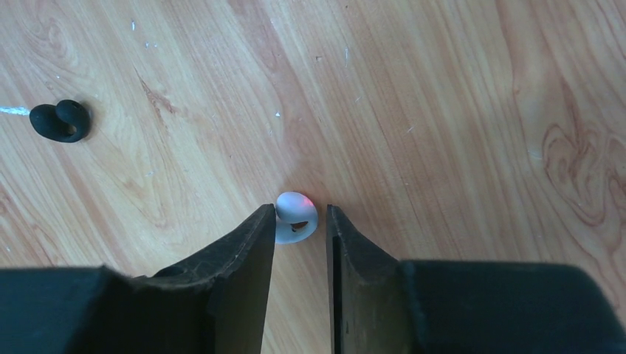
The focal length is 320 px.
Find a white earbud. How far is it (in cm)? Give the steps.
Location: (296, 212)
Endpoints: (296, 192), (296, 241)
Size in pixels = 241 - 192 = 49 px
Real size ~ 2.4 cm
Depth = focal length * real size / size in pixels = 320 * 2.4 / 49 = 15.7 cm
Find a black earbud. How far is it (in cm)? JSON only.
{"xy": [61, 122], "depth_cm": 16.8}
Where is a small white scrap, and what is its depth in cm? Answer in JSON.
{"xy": [20, 110], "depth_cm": 18.1}
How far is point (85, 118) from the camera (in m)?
0.17
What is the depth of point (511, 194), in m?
0.13
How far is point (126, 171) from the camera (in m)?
0.17
